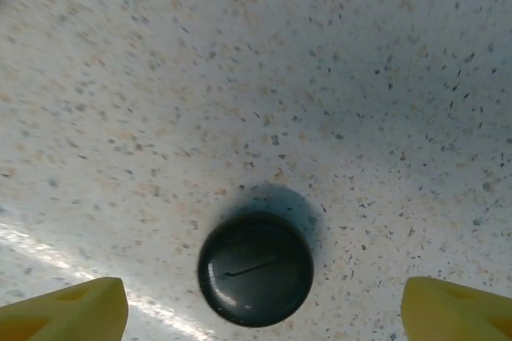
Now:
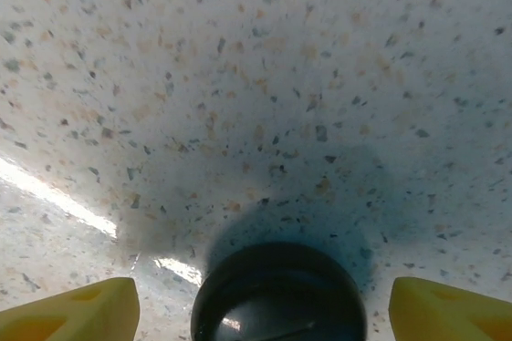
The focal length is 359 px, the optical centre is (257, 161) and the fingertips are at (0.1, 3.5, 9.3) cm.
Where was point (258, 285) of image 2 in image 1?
[238, 234]
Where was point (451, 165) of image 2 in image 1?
[361, 156]
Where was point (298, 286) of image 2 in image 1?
[265, 234]
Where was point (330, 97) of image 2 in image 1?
[278, 116]
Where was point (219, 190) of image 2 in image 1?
[211, 180]
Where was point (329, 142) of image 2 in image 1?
[280, 145]
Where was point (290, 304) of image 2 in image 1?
[260, 246]
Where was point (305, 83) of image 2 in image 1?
[262, 109]
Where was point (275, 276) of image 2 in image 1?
[249, 228]
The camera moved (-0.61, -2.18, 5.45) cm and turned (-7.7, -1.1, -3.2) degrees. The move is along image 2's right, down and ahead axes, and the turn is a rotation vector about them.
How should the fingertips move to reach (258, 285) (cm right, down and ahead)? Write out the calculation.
Same point in image 1: (238, 234)
Lens distortion: small
Corrected for the turn = (238, 234) rotated by (7.7, 1.1, 3.2) degrees = (243, 184)
Shift in y = 184 - 285 = -101 px
Pixels from centre = 184 - 161 = 23 px
Depth = (focal length × move down - pixels from centre × move ahead) / shift = (359 × (-2.18) - 23 × 5.45) / (-101) = (-782.62 - 125.35) / (-101) = -907.97 / (-101) = 9.0 cm
Right of the camera = (x - centre x) × depth / focal length = (258 - 257) × 9.0 / 359 = 0.0 cm
Down from the camera = (y - centre y) × depth / focal length = (285 - 161) × 9.0 / 359 = 3.1 cm
Offset = (right, down, depth) - fingertips = (0.0, 3.1, 9.0) - (0.1, 3.5, 9.3) = (-0.1, -0.4, -0.3) cm
Between the fingers? yes
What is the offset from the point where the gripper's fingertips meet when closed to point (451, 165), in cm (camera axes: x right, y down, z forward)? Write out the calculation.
Same point in image 1: (361, 156)
Lens distortion: small
Corrected for the turn = (361, 156) rotated by (7.7, 1.1, 3.2) degrees = (371, 113)
Shift in x = 371 - 451 = -80 px
Pixels from centre = 371 - 257 = 114 px
Depth = (focal length × move right - pixels from centre × move ahead) / shift = (359 × (-0.61) - 114 × 5.45) / (-80) = (-218.99 - 621.3) / (-80) = -840.29 / (-80) = 10.5 cm
Right of the camera = (x - centre x) × depth / focal length = (451 - 257) × 10.5 / 359 = 5.7 cm
Down from the camera = (y - centre y) × depth / focal length = (165 - 161) × 10.5 / 359 = 0.1 cm
Offset = (right, down, depth) - fingertips = (5.7, 0.1, 10.5) - (0.1, 3.5, 9.3) = (5.6, -3.4, 1.2) cm
Between the fingers? no
